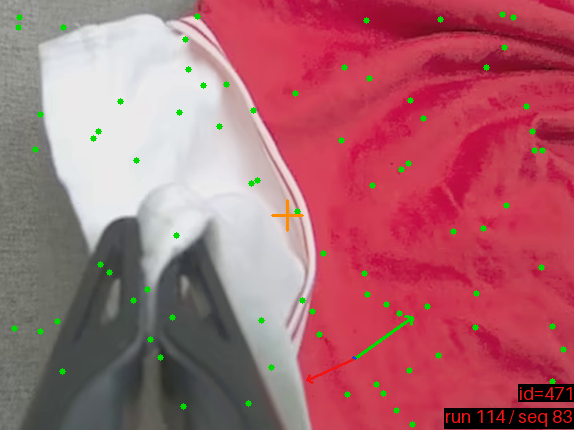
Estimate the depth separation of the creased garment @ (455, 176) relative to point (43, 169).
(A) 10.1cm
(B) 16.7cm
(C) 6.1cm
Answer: A
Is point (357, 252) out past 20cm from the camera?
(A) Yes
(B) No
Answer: A
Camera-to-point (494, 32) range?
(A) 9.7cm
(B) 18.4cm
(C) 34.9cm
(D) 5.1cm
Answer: C
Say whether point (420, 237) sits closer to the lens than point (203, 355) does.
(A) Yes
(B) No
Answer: B
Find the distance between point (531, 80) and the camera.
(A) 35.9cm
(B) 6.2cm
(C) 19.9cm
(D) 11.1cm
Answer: A
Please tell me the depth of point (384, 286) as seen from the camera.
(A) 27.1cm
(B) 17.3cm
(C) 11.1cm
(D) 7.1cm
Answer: A
